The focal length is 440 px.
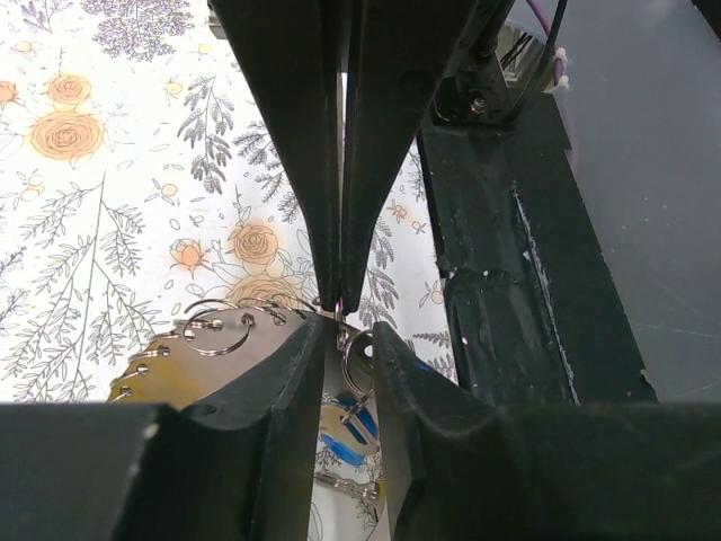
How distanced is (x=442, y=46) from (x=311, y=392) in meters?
0.069

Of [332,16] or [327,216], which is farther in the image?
[327,216]

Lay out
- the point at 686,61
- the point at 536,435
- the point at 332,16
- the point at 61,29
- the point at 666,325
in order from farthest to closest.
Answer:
the point at 686,61, the point at 61,29, the point at 666,325, the point at 332,16, the point at 536,435

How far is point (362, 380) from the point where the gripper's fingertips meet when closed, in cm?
2.0

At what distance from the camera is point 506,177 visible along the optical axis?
328 millimetres

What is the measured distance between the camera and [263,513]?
5.7 centimetres

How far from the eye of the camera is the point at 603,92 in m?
0.397

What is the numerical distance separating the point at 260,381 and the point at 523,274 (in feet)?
0.793

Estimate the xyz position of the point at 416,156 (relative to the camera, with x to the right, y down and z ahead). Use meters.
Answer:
(0.047, -0.086, 0.319)

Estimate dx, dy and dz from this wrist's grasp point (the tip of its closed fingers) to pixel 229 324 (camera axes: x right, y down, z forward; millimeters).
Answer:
(-42, 0, 7)

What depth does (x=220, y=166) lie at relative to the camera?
28.7cm

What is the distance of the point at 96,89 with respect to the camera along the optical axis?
0.298 meters

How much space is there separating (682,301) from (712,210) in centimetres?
10.5

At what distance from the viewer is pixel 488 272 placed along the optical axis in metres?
0.287

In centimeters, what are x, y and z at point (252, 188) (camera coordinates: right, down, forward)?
(-6.3, -5.5, 28.4)

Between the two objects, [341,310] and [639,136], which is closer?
[341,310]

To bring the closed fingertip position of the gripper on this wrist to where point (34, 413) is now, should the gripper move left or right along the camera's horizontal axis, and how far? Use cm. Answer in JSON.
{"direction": "left", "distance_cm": 2.3}

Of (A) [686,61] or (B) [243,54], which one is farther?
(A) [686,61]

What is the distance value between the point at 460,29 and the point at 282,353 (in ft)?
0.259

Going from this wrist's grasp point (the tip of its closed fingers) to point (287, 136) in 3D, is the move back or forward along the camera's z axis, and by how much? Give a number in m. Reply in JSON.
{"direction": "back", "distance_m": 0.051}

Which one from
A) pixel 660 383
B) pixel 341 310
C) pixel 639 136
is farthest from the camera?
pixel 639 136

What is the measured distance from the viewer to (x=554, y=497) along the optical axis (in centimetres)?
2.9

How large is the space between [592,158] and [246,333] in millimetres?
325

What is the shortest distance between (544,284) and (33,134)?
1.114ft

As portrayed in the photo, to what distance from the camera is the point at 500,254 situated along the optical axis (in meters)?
0.295

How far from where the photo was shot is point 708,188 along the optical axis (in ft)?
1.191

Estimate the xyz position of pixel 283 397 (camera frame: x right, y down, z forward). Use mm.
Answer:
(-13, 23, 82)
